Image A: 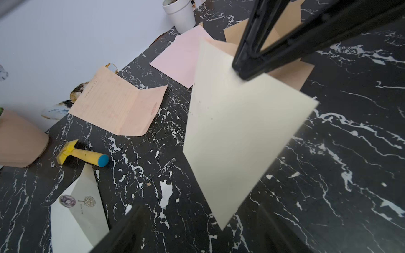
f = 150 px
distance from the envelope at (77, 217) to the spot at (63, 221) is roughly 27 millimetres
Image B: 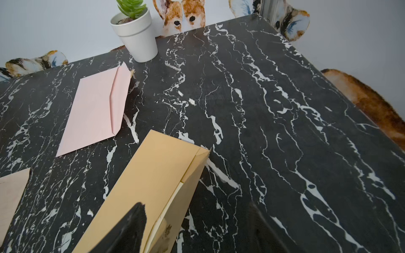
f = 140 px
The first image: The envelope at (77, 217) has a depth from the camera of 233 millimetres.
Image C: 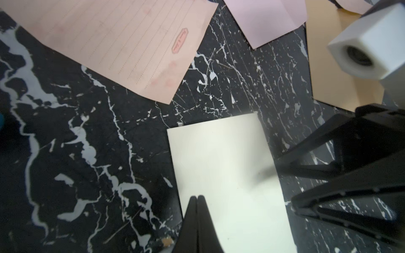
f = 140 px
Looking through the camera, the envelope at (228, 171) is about 135 millimetres away.
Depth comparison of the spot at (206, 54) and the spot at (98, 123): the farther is the spot at (206, 54).
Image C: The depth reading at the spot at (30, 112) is 95 millimetres.
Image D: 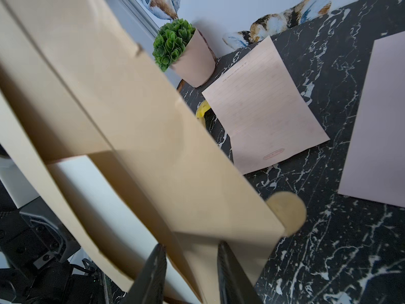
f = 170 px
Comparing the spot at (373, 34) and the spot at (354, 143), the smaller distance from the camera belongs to the spot at (354, 143).
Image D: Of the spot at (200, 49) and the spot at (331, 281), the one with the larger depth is the spot at (200, 49).
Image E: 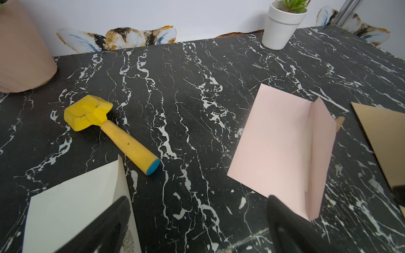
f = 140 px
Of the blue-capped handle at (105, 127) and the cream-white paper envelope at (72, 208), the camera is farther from the blue-capped handle.
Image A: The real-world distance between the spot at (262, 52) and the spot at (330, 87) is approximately 225 millimetres.
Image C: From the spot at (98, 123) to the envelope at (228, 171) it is 116 millimetres.
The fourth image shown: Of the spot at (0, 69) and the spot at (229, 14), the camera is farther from the spot at (229, 14).
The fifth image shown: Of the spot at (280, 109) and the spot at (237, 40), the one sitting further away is the spot at (237, 40).
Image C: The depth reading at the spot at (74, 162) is 98 millimetres.
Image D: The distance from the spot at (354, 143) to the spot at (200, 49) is 448 millimetres.
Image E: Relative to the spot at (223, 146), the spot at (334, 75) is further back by 121 millimetres.
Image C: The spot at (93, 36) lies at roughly 118 millimetres from the camera.
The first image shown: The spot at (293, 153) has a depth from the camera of 210 millimetres.
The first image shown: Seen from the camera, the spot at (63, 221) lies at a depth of 237 millimetres.
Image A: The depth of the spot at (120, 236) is 70 millimetres.
